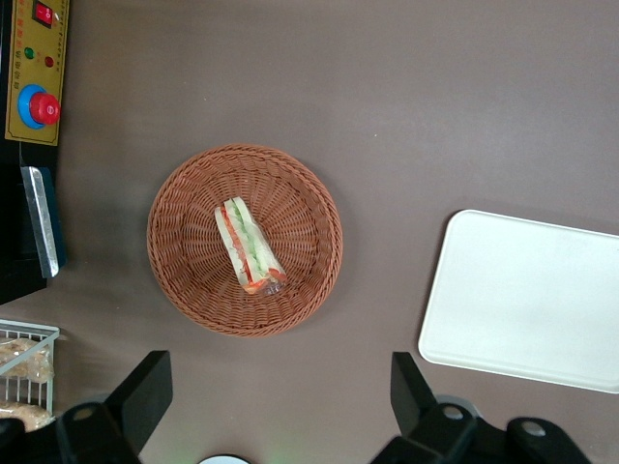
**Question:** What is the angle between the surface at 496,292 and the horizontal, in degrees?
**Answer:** 0°

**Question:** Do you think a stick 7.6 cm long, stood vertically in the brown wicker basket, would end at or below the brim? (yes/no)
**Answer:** no

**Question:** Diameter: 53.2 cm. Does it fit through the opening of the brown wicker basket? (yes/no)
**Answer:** no

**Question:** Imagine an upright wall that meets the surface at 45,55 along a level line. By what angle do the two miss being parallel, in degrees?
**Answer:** 3°

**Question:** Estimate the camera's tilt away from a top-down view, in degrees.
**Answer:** 10°

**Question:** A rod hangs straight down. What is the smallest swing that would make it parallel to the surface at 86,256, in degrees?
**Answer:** 90°

